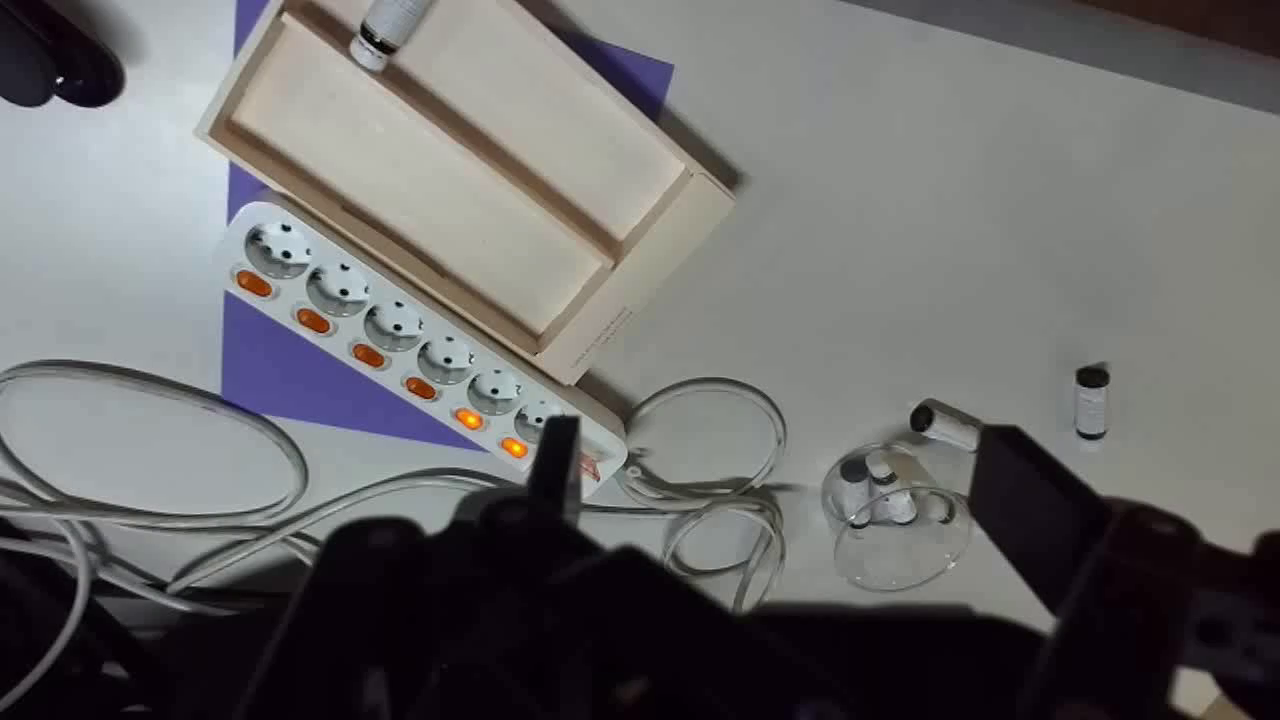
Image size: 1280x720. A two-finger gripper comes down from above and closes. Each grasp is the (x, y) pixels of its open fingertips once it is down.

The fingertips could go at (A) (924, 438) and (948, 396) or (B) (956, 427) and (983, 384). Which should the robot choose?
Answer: A

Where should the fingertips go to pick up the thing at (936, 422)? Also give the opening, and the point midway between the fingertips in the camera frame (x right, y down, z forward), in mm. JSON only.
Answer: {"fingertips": [[895, 412], [973, 427]], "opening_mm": 78, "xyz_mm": [253, 49, 635]}

